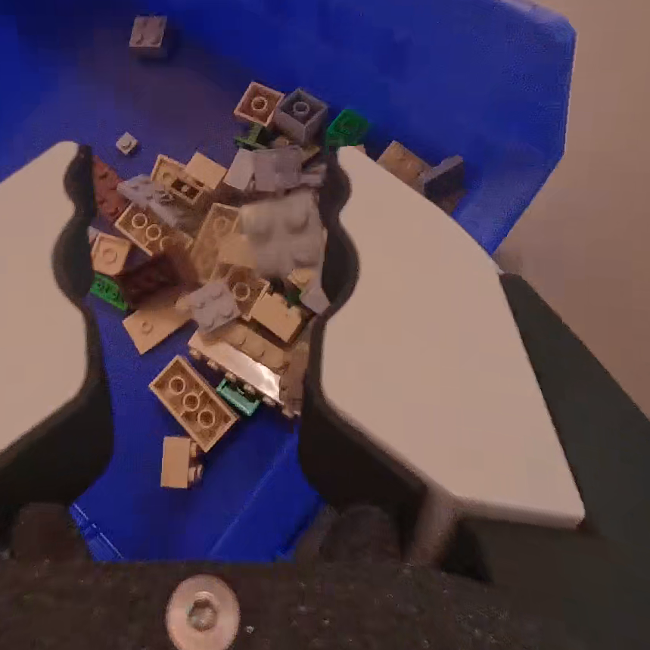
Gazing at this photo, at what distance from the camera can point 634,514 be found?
0.239ft

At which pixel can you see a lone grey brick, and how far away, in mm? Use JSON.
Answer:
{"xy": [150, 37], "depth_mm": 245}

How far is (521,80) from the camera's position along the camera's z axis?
0.533 ft

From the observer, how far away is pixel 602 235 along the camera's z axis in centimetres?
23.6

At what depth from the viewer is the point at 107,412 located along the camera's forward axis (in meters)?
0.081

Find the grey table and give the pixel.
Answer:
(589, 59)

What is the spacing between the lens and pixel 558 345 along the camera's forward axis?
8.9 centimetres

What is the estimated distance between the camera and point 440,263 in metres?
0.098

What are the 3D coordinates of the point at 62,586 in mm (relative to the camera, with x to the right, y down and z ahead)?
(-22, 21, 53)

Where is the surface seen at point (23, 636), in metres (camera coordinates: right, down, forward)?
(-0.024, 0.024, 0.050)

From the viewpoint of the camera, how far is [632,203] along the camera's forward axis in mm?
236

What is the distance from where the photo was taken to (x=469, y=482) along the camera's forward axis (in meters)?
0.072
